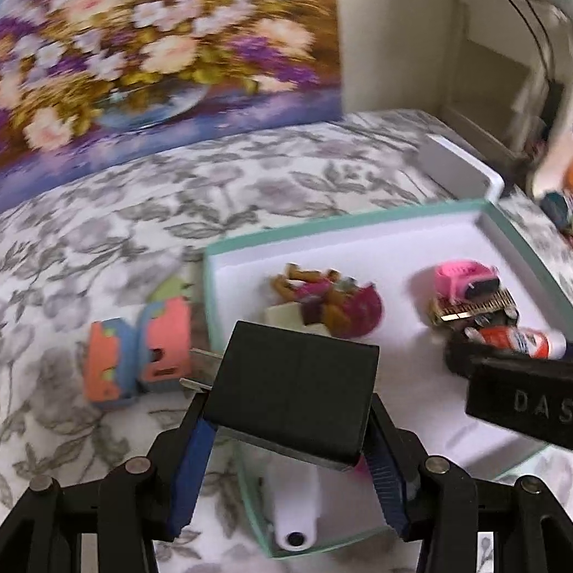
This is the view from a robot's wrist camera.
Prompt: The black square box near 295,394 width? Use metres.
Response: That'd be about 0.049 m.

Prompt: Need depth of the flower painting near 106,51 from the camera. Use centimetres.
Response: It's about 30.2 cm away.

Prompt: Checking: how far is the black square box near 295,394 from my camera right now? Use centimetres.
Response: The depth is 10.1 cm.

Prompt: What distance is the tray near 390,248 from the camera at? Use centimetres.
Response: 29.5 cm from the camera.

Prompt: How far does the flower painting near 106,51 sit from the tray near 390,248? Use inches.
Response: Around 17.4 in, point to point.

